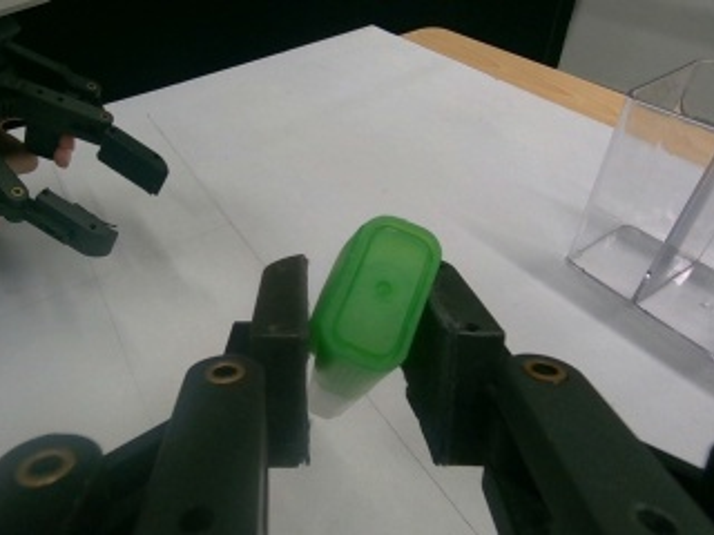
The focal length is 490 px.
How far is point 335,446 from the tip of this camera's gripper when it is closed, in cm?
12.2

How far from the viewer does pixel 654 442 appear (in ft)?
0.70

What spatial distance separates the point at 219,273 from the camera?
29.0 cm

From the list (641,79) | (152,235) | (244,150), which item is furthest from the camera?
(641,79)

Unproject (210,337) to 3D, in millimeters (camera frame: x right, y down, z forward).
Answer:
(-79, 38, 255)

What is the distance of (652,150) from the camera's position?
0.728 feet

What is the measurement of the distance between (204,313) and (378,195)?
147mm

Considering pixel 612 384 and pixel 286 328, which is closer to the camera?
pixel 286 328

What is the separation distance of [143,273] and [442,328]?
25.7cm

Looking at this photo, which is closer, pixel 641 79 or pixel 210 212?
pixel 210 212

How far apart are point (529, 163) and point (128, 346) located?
11.68 inches

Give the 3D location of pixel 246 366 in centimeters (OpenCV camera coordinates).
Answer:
(-1.6, 1.5, 7.0)

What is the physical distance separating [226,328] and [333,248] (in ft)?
0.28

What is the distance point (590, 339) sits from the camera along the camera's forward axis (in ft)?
0.82

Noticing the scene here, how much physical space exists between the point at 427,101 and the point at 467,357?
40.1 cm

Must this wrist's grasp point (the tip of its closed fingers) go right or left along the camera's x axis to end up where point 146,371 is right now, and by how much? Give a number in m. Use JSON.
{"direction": "left", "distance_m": 0.106}

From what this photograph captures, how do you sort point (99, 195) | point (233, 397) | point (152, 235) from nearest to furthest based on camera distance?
1. point (233, 397)
2. point (152, 235)
3. point (99, 195)

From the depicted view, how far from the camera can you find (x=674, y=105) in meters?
0.25

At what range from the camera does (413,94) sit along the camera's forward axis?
0.45 meters

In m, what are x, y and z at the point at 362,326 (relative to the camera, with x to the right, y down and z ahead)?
(0.001, 0.009, 0.078)

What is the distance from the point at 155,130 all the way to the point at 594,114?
1.298 ft

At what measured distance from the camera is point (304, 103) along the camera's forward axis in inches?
17.53

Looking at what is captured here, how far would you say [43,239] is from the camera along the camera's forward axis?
31.2 centimetres

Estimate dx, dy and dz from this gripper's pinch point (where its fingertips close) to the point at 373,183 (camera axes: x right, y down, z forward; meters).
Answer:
(0.013, -0.067, 0.239)

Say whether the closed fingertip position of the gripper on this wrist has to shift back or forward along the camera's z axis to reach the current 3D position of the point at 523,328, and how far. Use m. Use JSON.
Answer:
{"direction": "forward", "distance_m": 0.143}

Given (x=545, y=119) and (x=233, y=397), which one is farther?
(x=545, y=119)

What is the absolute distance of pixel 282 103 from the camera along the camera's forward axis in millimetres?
446
